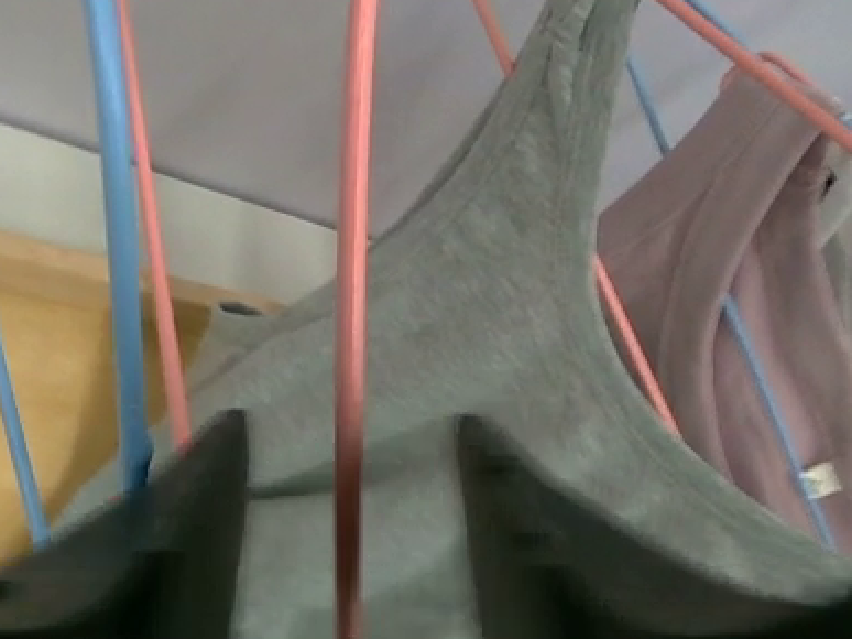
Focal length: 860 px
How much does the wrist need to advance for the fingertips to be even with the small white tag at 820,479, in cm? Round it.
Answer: approximately 10 centimeters
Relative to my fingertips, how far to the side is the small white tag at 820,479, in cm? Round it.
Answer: 18 centimeters right
